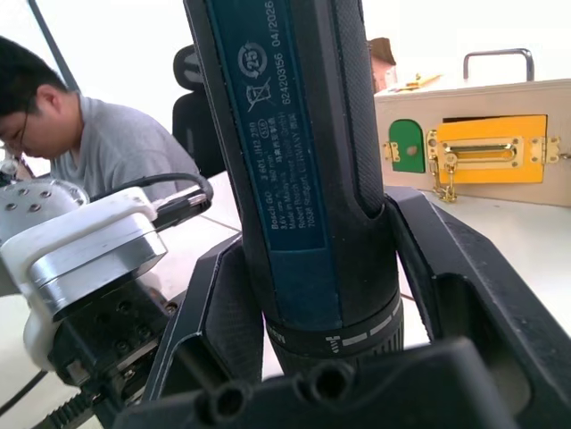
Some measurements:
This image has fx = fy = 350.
what is distance of the person near (53,117) to the camera
I need it in centimetres.
It's about 78.9 cm away.
What's the distance to the surface at (510,87) from the camera position? I need it in centimetres.
I'd estimate 34.3 cm.
What's the distance from my viewpoint to the surface at (244,111)? I need it in centimetres.
About 6.4 cm from the camera.
